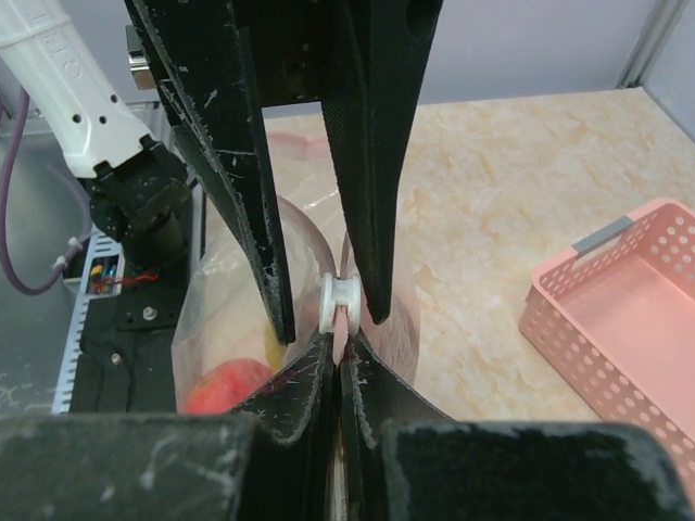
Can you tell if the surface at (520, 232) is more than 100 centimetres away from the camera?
No

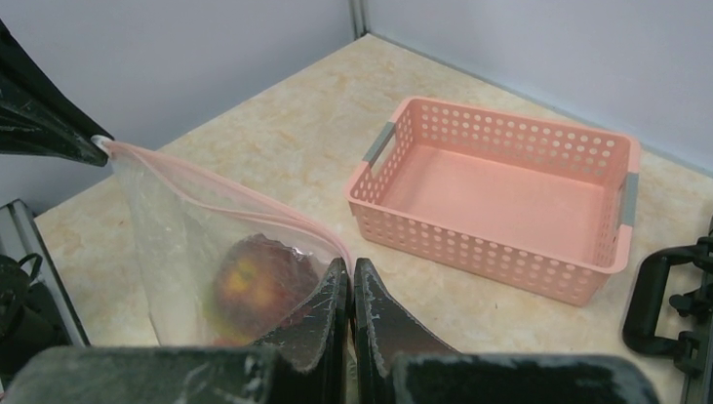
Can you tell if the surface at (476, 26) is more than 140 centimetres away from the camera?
No

